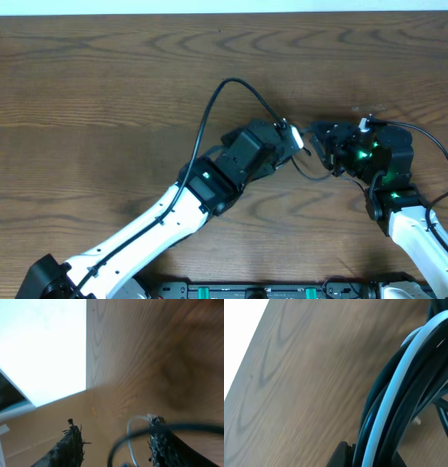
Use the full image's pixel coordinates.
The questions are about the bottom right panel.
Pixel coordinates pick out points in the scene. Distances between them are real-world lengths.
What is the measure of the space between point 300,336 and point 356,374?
15.2cm

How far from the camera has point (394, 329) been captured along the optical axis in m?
0.291

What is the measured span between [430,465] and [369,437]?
0.203 m

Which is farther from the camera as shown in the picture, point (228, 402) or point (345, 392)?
point (228, 402)

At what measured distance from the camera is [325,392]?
0.347 meters

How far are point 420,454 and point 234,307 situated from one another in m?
0.444

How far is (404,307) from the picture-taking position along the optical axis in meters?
0.288

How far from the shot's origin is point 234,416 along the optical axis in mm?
486

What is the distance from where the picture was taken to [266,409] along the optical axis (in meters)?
0.427

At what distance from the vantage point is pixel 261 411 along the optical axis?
436mm

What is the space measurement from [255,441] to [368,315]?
1.030ft

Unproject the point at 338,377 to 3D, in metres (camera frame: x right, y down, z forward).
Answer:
(0.005, -0.009, 0.337)

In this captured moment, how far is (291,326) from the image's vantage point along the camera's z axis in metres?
0.431

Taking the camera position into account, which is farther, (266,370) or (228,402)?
(228,402)

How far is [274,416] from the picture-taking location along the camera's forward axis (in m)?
0.412

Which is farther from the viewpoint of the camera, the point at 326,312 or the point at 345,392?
the point at 326,312

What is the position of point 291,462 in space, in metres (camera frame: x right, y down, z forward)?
(-0.072, 0.130, 0.365)
